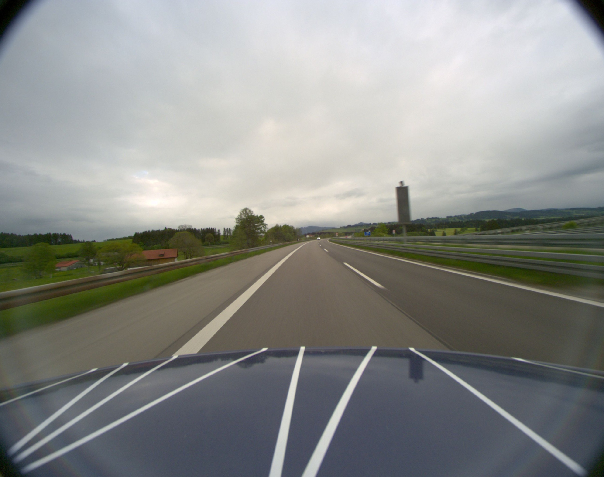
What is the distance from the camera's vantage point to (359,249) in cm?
2692

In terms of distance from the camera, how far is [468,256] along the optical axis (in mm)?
10059

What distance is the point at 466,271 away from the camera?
28.5ft

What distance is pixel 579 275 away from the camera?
5408 millimetres

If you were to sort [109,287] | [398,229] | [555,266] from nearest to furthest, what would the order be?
[109,287], [555,266], [398,229]

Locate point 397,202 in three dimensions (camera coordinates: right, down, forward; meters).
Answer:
(8.04, -3.32, 18.10)

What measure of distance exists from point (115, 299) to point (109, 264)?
95357 millimetres

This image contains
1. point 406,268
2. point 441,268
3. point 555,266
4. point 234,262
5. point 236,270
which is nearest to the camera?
point 555,266

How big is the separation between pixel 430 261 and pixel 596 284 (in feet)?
20.9

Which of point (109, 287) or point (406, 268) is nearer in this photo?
point (109, 287)

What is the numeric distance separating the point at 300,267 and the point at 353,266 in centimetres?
302

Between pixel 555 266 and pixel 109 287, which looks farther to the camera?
pixel 555 266

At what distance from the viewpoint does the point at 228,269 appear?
11.9m

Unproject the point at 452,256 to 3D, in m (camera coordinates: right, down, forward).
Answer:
(7.04, 0.72, 9.98)

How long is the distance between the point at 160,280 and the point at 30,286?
118m

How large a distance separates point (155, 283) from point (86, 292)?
2511 millimetres

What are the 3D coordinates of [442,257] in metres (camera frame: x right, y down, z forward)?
(7.10, 0.86, 10.79)

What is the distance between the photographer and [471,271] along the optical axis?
840cm

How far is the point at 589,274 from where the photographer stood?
5133mm

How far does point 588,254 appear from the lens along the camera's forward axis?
23.7ft

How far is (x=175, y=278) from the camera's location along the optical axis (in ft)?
27.8

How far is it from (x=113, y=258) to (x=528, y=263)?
100434 millimetres

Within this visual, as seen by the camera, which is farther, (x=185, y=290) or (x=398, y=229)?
(x=398, y=229)
